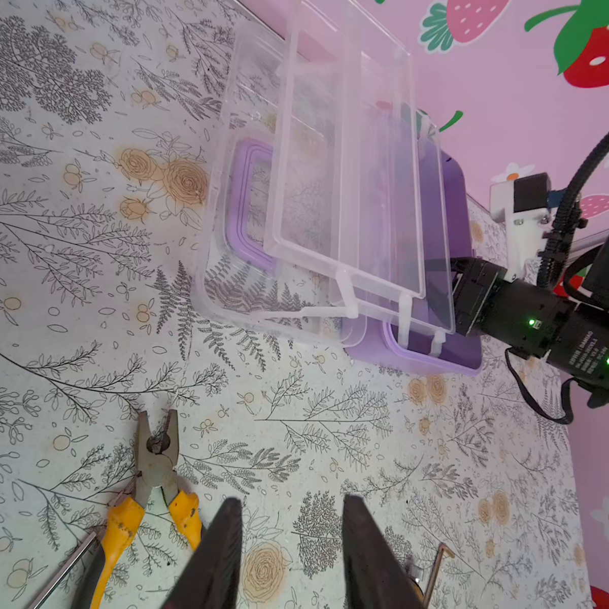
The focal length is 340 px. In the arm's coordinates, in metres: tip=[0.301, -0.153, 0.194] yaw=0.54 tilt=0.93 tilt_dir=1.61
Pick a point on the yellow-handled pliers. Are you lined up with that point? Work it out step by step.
Yellow-handled pliers: at (157, 463)
Going straight down, the gripper lands at: (152, 472)
Offset right in the picture ≈ 0.002 m
Offset up in the picture ≈ 0.006 m
Picture right, in the arm's axes = (cos(yaw), sin(yaw)) = (cos(0.54), sin(0.54)) = (0.858, 0.514)
Picture up, in the arm's axes = (-sin(yaw), cos(yaw)) = (-0.514, 0.858)
Move = offset right × picture right + offset up × picture up = 0.002 × (0.858, 0.514) + 0.006 × (-0.514, 0.858) = (-0.001, 0.006) m
Goal = tip + move = (0.301, -0.153) + (-0.001, 0.006) = (0.300, -0.147) m
Length of the move = √((-0.001)² + 0.006²) = 0.006 m
Lined up (within 0.02 m)? 0.006 < 0.02, so yes
